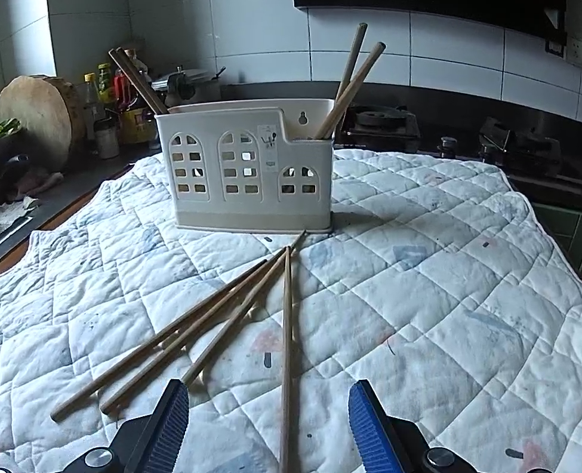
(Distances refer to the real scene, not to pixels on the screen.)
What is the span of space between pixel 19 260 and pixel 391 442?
536 mm

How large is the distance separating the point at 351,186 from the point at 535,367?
36.8 cm

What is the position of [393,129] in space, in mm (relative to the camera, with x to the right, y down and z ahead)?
(270, -286, 920)

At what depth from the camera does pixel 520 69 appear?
99.1cm

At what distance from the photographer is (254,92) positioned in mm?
1204

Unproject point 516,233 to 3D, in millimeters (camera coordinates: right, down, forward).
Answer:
(292, -15, 414)

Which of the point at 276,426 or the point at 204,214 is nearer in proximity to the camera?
the point at 276,426

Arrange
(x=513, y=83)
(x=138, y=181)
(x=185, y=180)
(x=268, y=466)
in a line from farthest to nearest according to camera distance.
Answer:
1. (x=513, y=83)
2. (x=138, y=181)
3. (x=185, y=180)
4. (x=268, y=466)

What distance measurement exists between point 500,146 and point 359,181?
1.931ft

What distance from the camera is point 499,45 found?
0.972 m

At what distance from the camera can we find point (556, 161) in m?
0.815

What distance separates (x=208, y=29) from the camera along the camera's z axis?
3.725 ft

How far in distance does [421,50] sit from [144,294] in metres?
1.147

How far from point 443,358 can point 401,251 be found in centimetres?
15.1

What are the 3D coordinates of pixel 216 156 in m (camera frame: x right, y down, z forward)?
(-0.079, -0.088, 0.387)

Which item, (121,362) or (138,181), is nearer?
(121,362)

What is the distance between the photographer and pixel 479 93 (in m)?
1.075

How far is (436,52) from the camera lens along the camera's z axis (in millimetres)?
1045

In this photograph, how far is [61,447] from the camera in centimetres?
17.6

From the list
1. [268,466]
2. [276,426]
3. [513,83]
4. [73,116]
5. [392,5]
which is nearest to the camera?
[268,466]

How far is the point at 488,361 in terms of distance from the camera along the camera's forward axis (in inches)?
9.44

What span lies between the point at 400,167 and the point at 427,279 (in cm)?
33.5

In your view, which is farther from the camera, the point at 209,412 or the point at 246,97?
the point at 246,97
